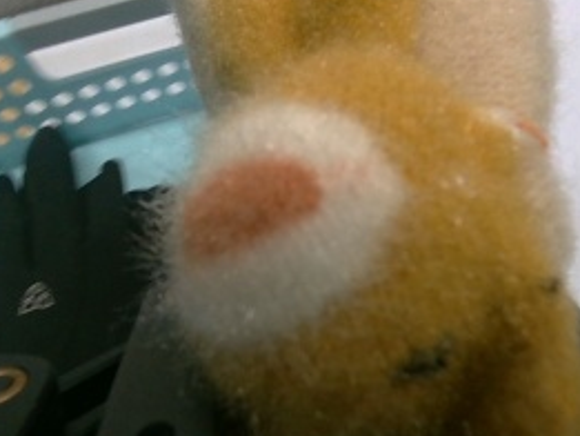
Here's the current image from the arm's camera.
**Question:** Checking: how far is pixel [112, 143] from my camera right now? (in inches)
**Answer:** 11.5 inches

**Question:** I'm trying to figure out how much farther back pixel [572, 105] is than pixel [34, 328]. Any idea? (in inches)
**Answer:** 2.5 inches

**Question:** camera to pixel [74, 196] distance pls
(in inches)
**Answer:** 10.3 inches

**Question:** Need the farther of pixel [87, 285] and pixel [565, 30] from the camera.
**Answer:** Pixel [565, 30]

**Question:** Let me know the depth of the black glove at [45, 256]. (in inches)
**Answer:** 9.5 inches

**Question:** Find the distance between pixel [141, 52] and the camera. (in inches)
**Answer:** 10.2 inches

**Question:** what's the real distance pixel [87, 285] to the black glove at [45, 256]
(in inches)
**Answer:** 1.1 inches

